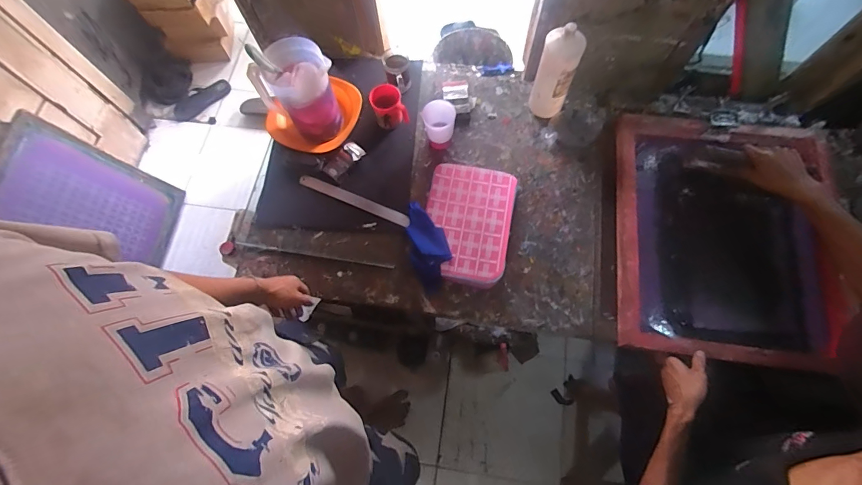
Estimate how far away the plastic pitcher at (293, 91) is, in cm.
93.2
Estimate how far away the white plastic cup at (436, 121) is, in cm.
99.4
